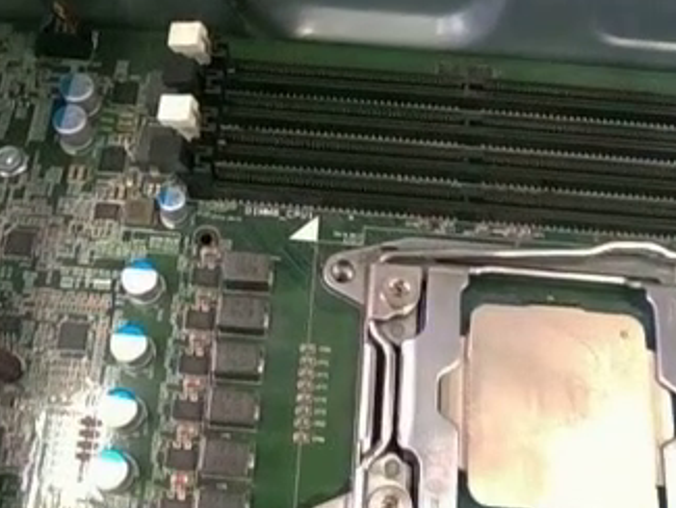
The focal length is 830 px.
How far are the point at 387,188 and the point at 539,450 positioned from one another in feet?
0.22

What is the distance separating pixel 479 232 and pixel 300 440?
2.50 inches

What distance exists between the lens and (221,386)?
0.18 meters

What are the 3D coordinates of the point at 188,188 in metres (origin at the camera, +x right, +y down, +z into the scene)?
(-0.035, -0.015, 0.189)

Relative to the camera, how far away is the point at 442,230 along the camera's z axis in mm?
195

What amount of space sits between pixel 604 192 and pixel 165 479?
0.12m

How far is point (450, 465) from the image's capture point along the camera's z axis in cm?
17.0

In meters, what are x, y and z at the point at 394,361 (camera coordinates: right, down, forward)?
(0.012, 0.023, 0.178)

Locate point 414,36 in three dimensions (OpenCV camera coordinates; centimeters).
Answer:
(2.0, -5.6, 21.3)

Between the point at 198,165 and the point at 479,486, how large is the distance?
0.296 ft

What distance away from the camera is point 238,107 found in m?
0.20

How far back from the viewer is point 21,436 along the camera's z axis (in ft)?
0.57

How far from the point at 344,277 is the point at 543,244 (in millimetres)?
47

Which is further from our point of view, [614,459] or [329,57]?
[329,57]

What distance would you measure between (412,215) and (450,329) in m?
0.03

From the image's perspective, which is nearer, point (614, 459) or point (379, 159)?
point (614, 459)

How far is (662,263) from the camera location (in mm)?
192

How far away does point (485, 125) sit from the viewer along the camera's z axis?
0.662 ft

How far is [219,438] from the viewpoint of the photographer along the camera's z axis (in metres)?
0.17

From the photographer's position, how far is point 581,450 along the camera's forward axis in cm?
17.1
